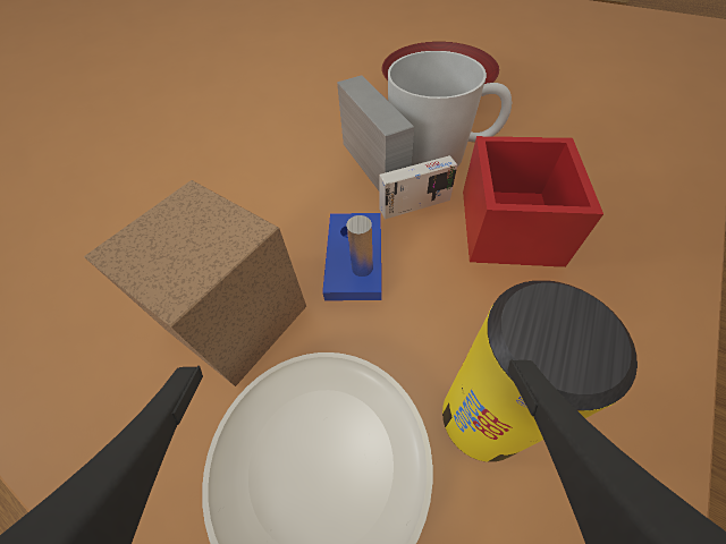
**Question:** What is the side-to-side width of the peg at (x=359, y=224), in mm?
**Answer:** 18

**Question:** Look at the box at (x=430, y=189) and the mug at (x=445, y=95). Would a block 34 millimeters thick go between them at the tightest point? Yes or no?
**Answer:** No.

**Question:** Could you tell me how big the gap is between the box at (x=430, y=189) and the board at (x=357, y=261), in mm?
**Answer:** 5

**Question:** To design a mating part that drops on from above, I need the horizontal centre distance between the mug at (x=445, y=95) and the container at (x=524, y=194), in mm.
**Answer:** 134

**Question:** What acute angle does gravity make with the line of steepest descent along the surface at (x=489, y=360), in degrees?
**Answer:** 0

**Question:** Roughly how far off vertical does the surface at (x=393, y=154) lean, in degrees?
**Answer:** 0

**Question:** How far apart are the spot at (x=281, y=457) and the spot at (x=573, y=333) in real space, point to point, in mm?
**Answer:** 191

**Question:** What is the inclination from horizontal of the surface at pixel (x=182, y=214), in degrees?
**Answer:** 0

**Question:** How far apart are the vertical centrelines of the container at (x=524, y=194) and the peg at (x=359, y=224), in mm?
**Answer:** 152

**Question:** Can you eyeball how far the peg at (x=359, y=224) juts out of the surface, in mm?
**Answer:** 54

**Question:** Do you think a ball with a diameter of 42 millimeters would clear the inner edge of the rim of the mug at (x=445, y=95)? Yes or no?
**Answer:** Yes.

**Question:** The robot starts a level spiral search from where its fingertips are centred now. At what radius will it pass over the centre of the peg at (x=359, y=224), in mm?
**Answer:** 136

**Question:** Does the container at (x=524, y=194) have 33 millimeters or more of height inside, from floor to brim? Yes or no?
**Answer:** Yes.

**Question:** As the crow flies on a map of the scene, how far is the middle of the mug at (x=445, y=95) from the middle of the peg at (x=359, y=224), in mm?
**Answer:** 186

